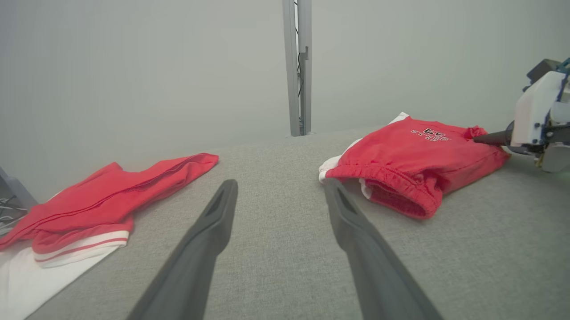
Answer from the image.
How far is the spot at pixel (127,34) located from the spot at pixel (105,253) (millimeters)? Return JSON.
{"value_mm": 575}

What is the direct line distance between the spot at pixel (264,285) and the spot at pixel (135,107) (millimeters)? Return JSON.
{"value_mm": 678}

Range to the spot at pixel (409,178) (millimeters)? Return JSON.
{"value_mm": 204}

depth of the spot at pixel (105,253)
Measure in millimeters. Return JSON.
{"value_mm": 220}

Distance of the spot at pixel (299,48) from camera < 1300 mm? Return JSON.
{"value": true}

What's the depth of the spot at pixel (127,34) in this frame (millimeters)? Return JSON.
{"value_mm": 533}

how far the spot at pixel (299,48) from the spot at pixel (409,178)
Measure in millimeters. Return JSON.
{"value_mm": 550}

